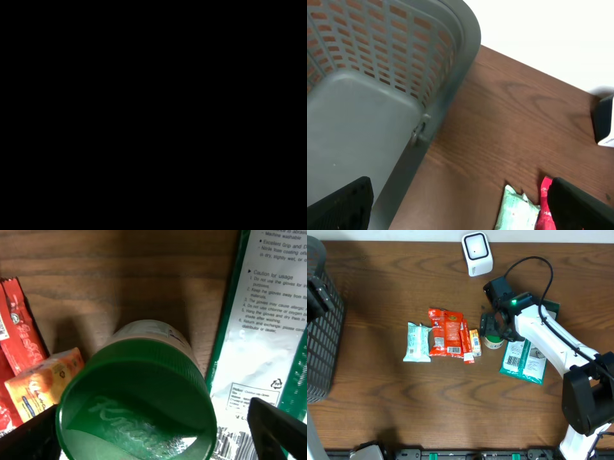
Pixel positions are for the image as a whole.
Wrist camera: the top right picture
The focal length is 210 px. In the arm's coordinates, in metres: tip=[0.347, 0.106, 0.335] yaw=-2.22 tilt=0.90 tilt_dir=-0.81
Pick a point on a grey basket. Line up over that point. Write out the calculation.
Grey basket: pixel (463, 38)
Going straight down, the gripper lands at: (420, 203)
Offset right in the picture ≈ 0.019 m
Offset up in the picture ≈ 0.160 m
Picture right, in the arm's axes = (cos(yaw), sin(yaw)) = (cos(-2.22), sin(-2.22)) = (-0.605, -0.797)
Picture up, in the arm's axes = (-sin(yaw), cos(yaw)) = (0.797, -0.605)
Move = offset right · picture right + offset up · picture up = 0.019 · (-0.605, -0.797) + 0.160 · (0.797, -0.605) = (0.116, -0.112) m
Target = tip + move = (0.347, 0.106) + (0.116, -0.112) = (0.463, -0.006) m
Length of the move = √(0.116² + (-0.112)²) = 0.161 m
Lined up before moving (within 0.02 m)? 0.161 ≥ 0.02, so no
